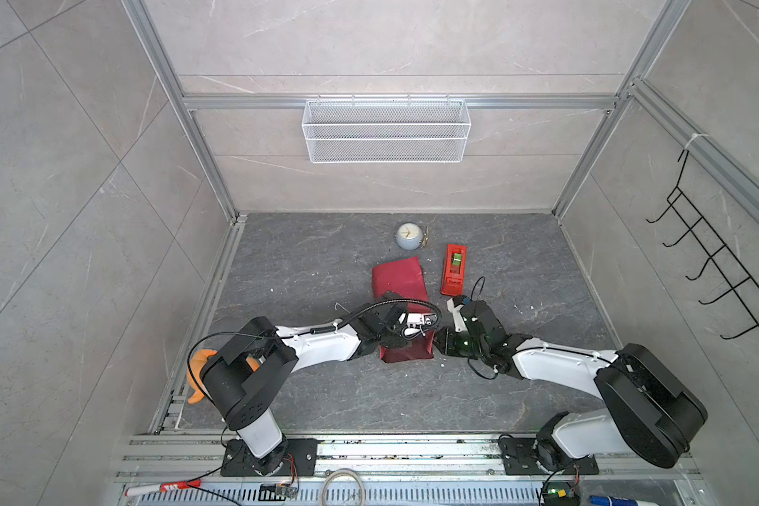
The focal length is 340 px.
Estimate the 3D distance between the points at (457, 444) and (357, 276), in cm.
51.3
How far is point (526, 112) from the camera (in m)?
0.981
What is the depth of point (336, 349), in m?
0.602
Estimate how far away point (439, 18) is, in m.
0.786
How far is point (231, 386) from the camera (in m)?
0.460
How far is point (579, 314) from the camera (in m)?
0.981
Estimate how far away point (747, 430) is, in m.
0.638
